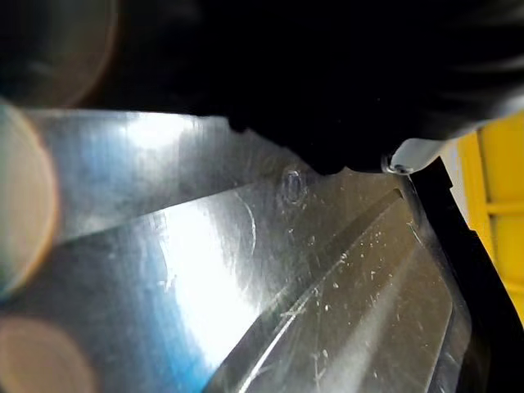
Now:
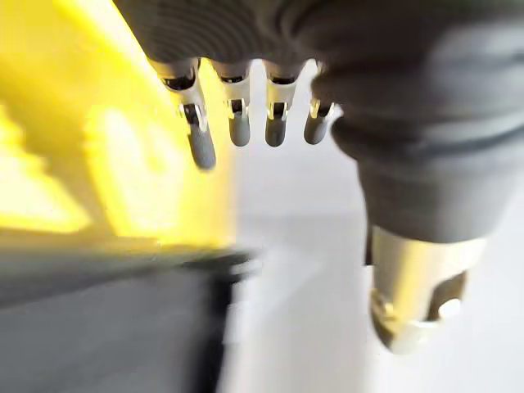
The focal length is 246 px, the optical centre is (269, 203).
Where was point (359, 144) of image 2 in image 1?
on the gripper
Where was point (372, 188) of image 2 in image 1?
on the gripper
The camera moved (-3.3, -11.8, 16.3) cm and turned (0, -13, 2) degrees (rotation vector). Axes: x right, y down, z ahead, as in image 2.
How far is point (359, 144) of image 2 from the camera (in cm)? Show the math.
Match in image 1: it moves with the camera, so can't triangulate
Estimated depth ~ 6.5 cm
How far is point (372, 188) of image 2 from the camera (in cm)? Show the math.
Match in image 1: it moves with the camera, so can't triangulate
Estimated depth ~ 7.4 cm
